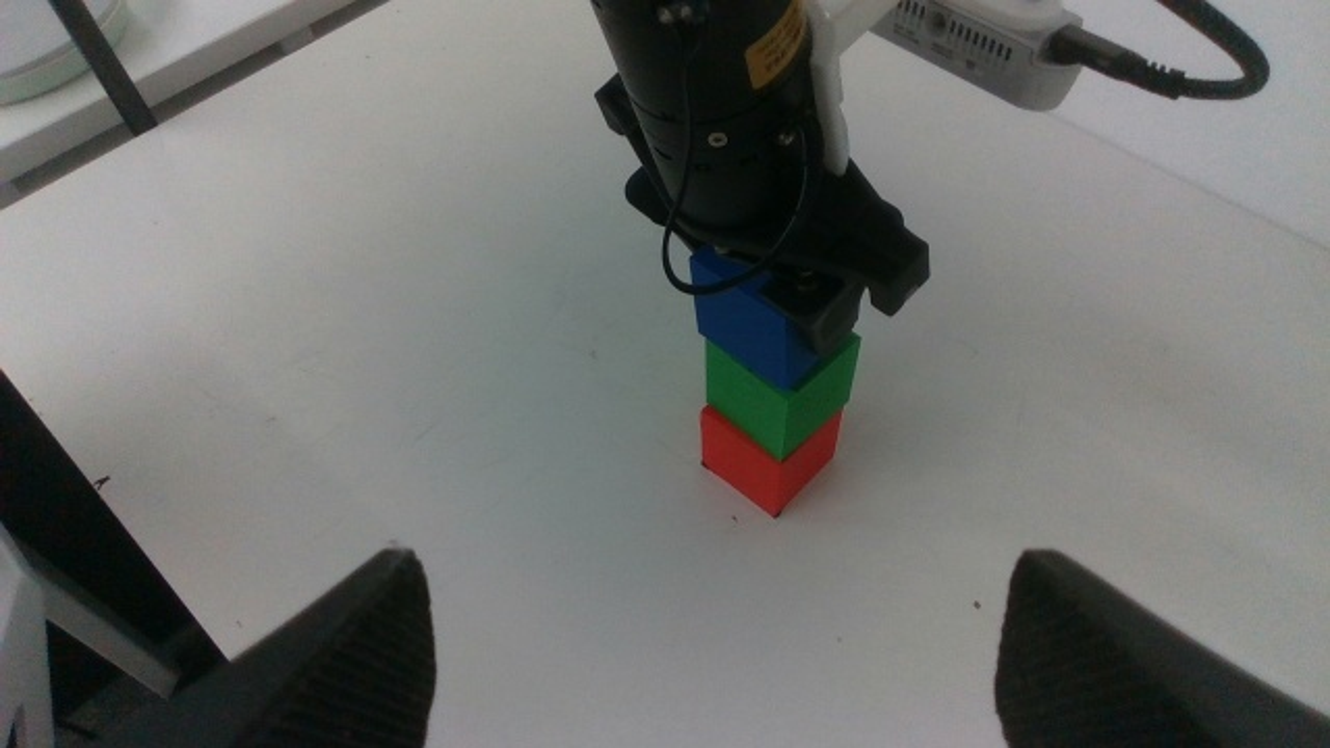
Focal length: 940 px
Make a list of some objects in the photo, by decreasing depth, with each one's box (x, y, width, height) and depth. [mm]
- red cube: [700, 407, 142, 110]; 465 mm
- green cube: [707, 335, 153, 124]; 413 mm

